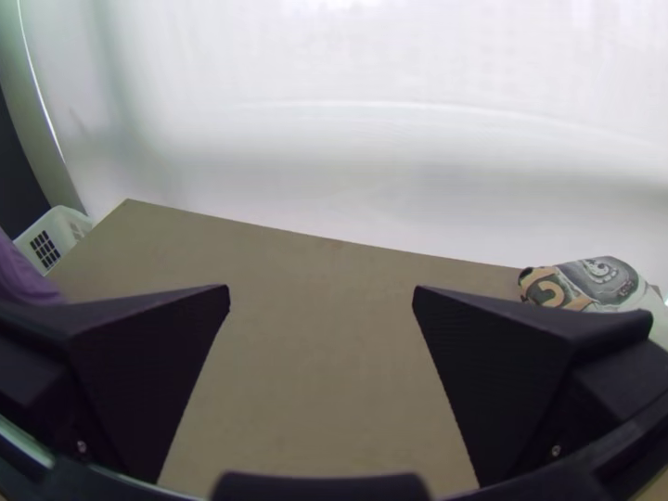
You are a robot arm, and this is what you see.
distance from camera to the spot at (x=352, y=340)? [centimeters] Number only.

39.1

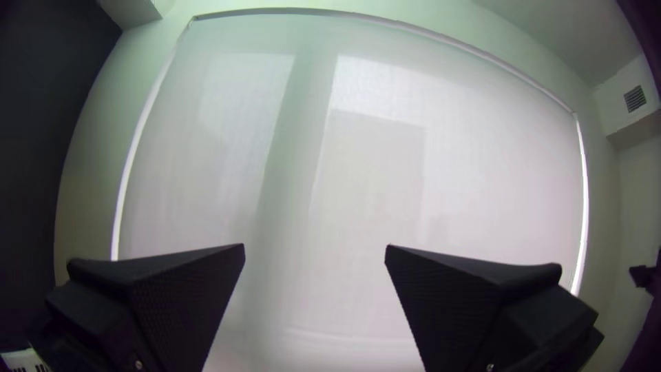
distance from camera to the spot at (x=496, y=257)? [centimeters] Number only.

53.8

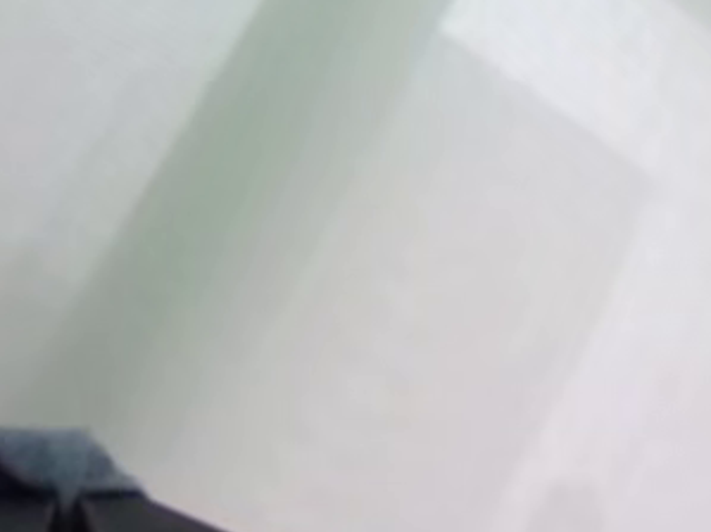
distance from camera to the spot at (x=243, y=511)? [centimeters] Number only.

54.2

